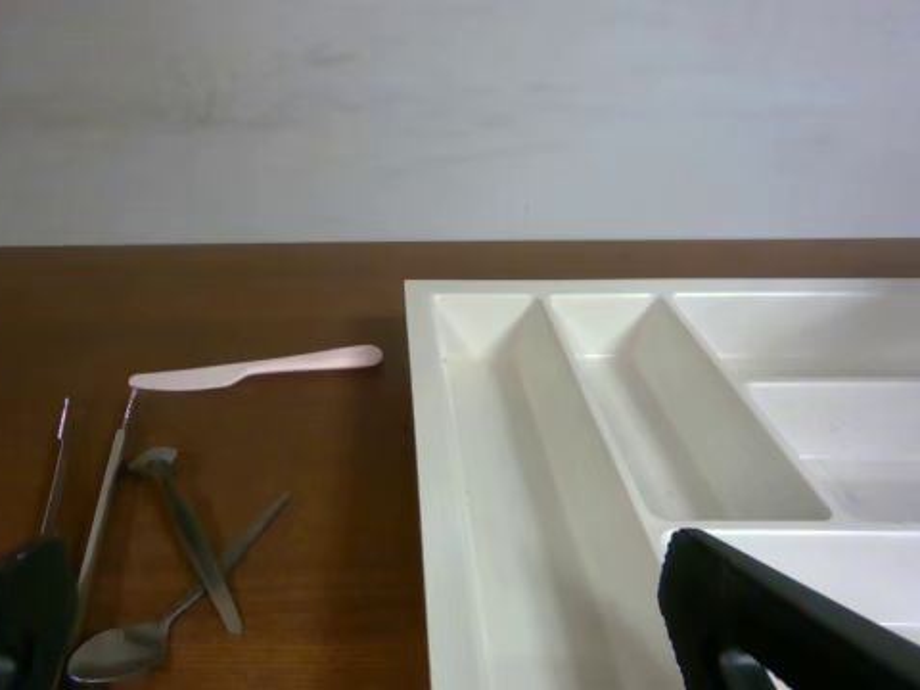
**Estimate the sideways and vertical offset of the spoon from the gripper's line of sight. (in centimetres) Tell me briefly.**
Shift it 10.2 cm to the left and 15.7 cm down.

**Along the gripper's forward direction, how far do the fingertips have left to the pale knife, in centimetres? Tell me briefly.**
That'd be 30.9 cm.

**How much more must the gripper move forward for its fingers to be level with the spoon, in centimetres? Tell me briefly.**
Around 10.7 cm to go.

**In the left-right direction, how far is the pale knife from the fingers, in centimetres? Tell me briefly.**
I'd say 8.3 cm to the left.

